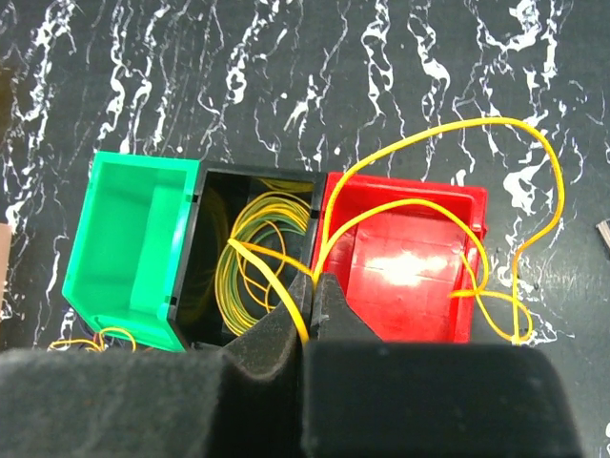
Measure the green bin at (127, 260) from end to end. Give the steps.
Actual size ~ 16.7 cm
Edges: (123, 327), (138, 156)
Apparent size = sqrt((138 - 123)**2 + (327 - 156)**2) = 172 px
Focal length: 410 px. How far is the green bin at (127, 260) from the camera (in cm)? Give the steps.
Depth = focal length * actual size / apparent size = 410 * 16.7 / 172 = 39.8 cm
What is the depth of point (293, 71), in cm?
44.3
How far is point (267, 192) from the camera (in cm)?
40.3
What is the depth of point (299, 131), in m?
0.43
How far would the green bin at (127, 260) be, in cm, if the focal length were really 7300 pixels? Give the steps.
Depth = focal length * actual size / apparent size = 7300 * 16.7 / 172 = 708.8 cm
